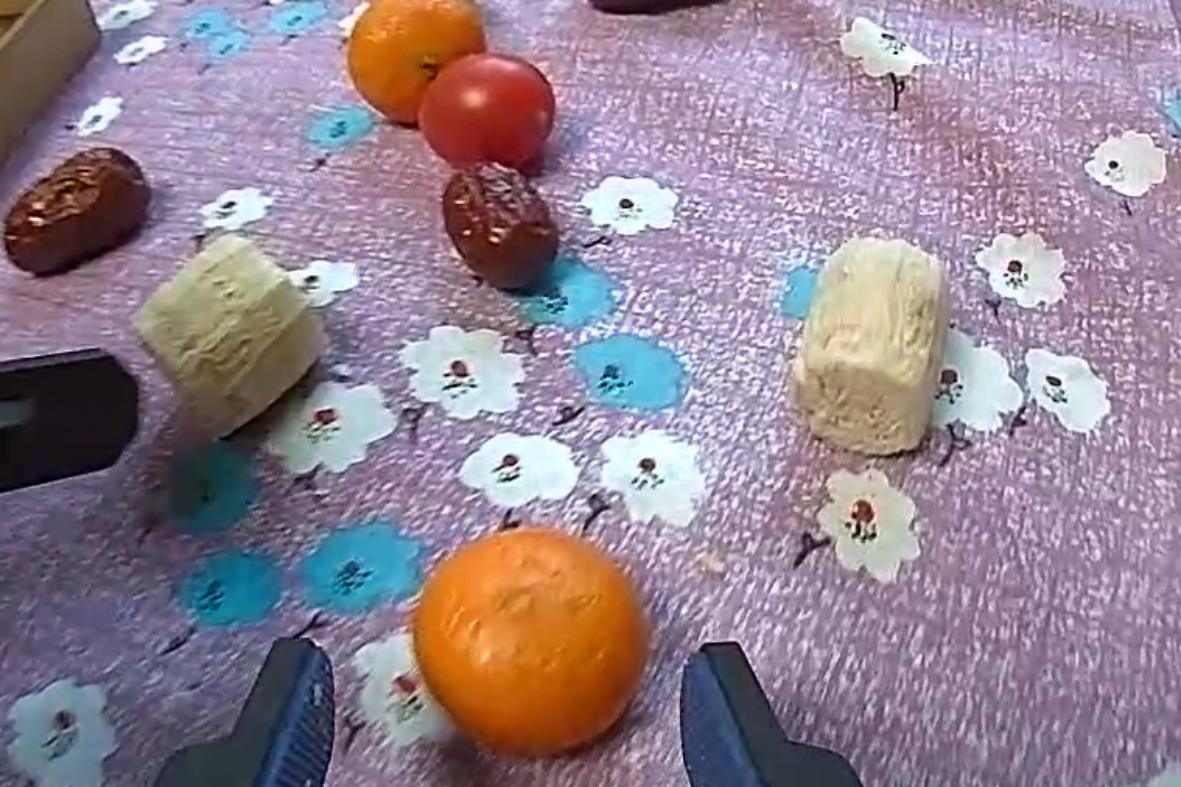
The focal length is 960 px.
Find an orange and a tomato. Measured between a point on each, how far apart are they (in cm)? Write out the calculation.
Orange: pixel (528, 627), depth ≈ 13.2 cm
Tomato: pixel (492, 108), depth ≈ 21.3 cm
Gap across the image ≈ 10.1 cm
Depth gap = 21.3 - 13.2 = 8.1 cm
Distance = sqrt(gap across the image^2 + depth gap^2) = sqrt(10.1^2 + 8.1^2) = 12.9 cm
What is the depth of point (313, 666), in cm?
11.3
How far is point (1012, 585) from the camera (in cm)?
14.1
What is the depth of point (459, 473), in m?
0.178
